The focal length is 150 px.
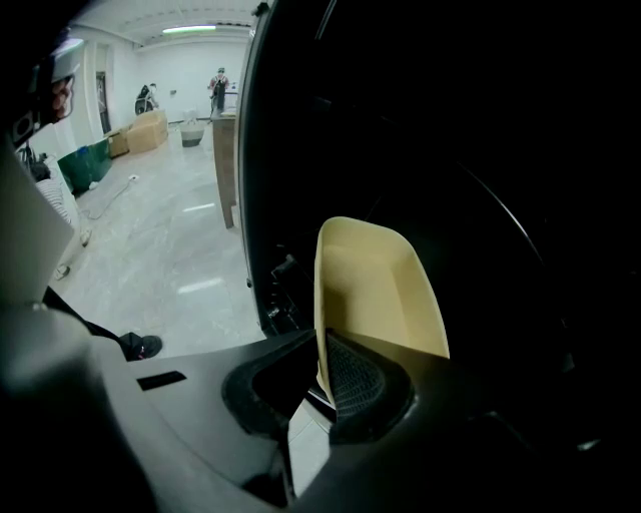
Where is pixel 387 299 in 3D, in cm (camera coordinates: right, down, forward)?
(7.2, 4.8, 15.6)

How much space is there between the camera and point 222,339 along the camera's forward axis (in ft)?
2.076

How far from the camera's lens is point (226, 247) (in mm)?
933

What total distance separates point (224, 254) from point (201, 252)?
16.3 centimetres

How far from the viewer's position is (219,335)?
0.638 m

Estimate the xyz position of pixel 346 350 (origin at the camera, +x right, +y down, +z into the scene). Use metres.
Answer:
(0.014, 0.055, 0.080)

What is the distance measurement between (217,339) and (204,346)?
7.8 centimetres

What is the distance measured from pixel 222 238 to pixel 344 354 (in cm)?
114.8

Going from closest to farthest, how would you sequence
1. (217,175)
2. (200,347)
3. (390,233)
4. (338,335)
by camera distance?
1. (338,335)
2. (390,233)
3. (200,347)
4. (217,175)

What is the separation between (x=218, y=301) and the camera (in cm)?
73.3

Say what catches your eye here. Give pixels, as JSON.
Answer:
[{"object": "container", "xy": [379, 291]}]

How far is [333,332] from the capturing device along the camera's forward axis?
3.87 inches

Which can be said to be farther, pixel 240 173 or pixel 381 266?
pixel 381 266

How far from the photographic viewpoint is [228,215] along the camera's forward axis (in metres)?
0.943

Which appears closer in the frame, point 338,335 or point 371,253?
point 338,335

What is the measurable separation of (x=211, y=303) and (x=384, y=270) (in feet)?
2.964

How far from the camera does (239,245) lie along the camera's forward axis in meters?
0.975

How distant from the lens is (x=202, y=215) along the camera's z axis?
1.012 meters
